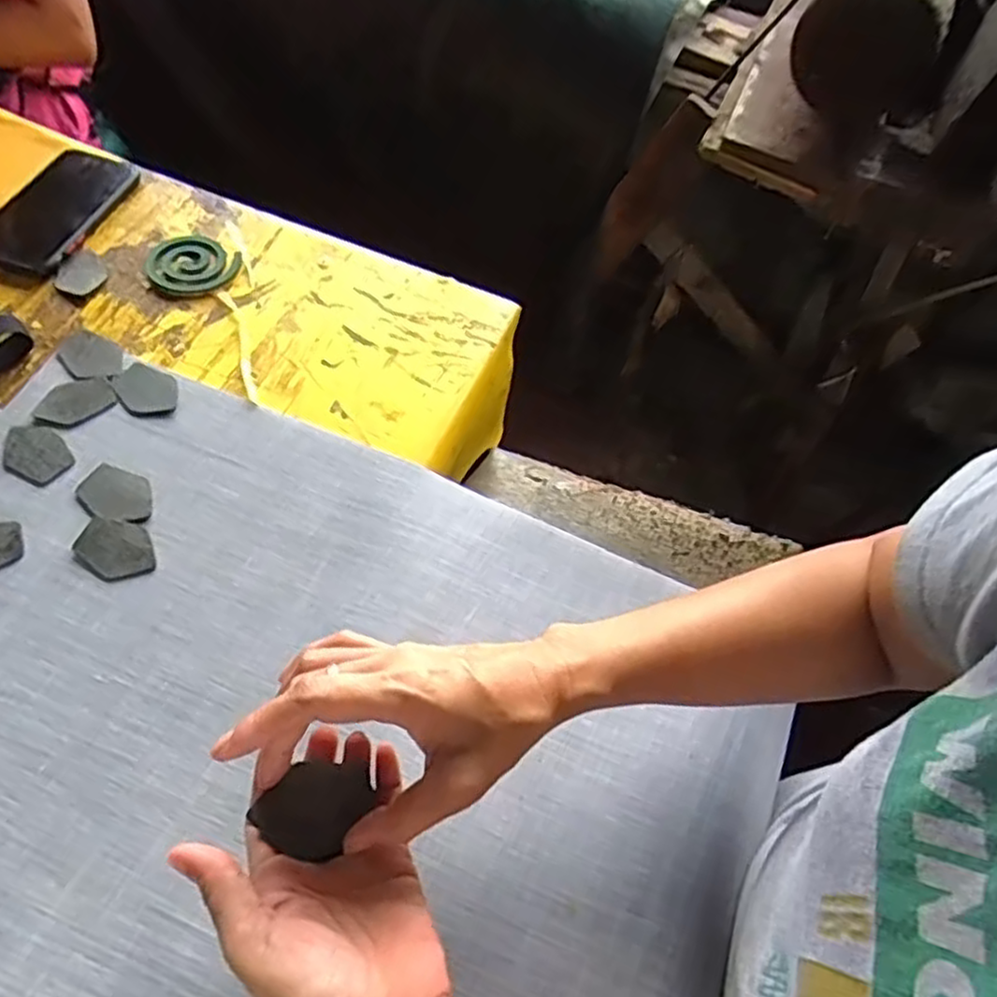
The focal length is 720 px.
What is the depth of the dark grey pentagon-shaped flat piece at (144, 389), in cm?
54.5
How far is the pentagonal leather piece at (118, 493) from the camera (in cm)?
49.8
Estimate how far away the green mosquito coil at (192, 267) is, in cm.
61.6
